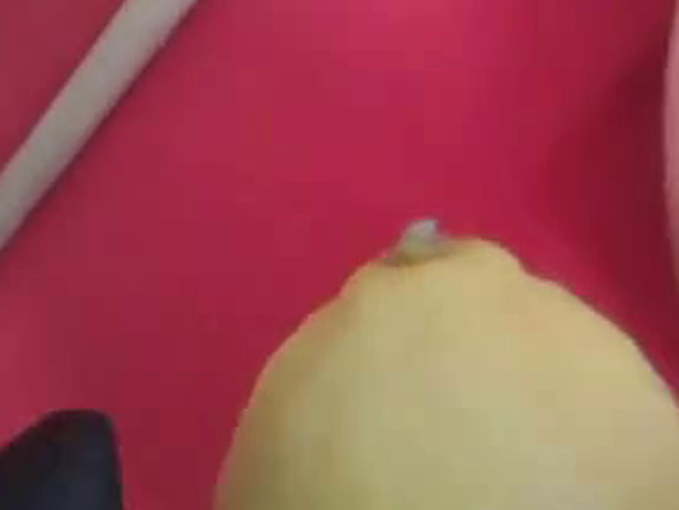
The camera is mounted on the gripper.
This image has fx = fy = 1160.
**What's the distance to the point at (180, 258) from the camera position?**
about 6.1 inches

**Can you tell how far the point at (432, 138) is from the camera?**
about 5.8 inches

**distance from camera to the point at (41, 497)?**
about 4.1 inches

**Could you estimate how far the point at (104, 173) is from the camera?**
about 6.1 inches

**From where the camera sits, does the point at (288, 404) lie nearer than the point at (161, 100)?**
yes

**How much is the distance from the point at (104, 173) to the point at (288, 404)?**
about 2.0 inches

**What depth would a depth sensor at the camera report for the point at (41, 173)?**
about 6.1 inches

